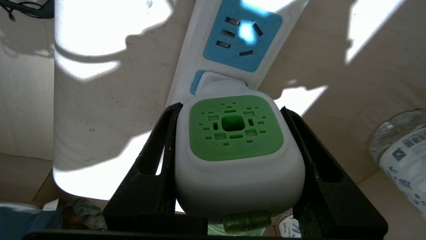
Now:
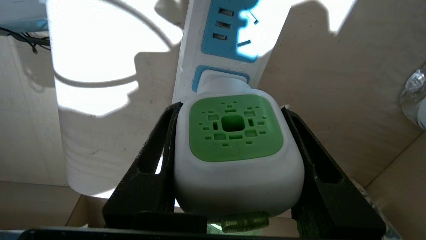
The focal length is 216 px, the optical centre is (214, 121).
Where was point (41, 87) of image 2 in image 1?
[14, 53]
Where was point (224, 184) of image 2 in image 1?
moved
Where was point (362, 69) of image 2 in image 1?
[344, 115]
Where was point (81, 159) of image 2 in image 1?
[73, 164]
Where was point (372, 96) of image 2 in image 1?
[348, 136]
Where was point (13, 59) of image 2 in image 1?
out of view
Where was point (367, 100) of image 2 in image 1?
[344, 139]
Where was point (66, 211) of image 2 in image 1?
[35, 184]
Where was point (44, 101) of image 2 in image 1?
[17, 69]
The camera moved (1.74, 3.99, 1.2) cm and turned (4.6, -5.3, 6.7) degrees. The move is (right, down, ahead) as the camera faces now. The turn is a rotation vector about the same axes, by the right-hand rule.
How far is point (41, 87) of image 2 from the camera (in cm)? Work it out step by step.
Same point in image 1: (14, 53)
Lens distortion: small
Without the rotation = (14, 53) rotated by (-4.6, 5.3, -6.7) degrees = (46, 96)
Shift in y = 96 − 87 = 9 px, too small to triangulate
Estimated depth ≈ 97.0 cm
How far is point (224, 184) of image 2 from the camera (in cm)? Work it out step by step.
Same point in image 1: it moved, so can't triangulate
Estimated depth ≈ 7.4 cm
